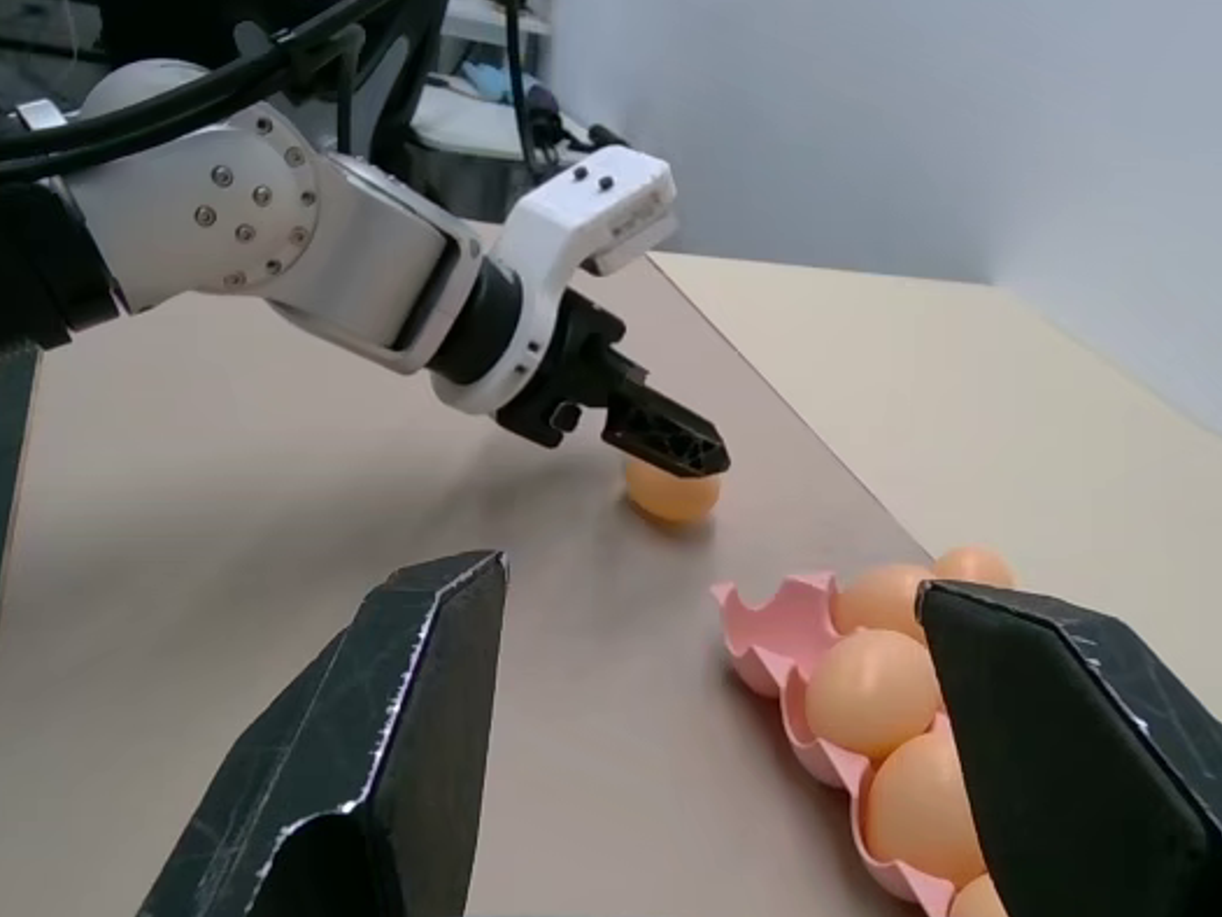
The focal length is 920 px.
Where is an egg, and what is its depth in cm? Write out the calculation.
Location: (874, 694)
Endpoints: (814, 668), (931, 714)
Span in pixels = sqrt((931 - 814)^2 + (714 - 668)^2) = 126 px
True span: about 4.0 cm
Distance = focal length * true span / span in pixels = 920 * 4.0 / 126 = 29.2 cm
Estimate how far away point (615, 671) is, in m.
0.338
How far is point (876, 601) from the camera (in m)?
0.347
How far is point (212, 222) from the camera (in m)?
0.256
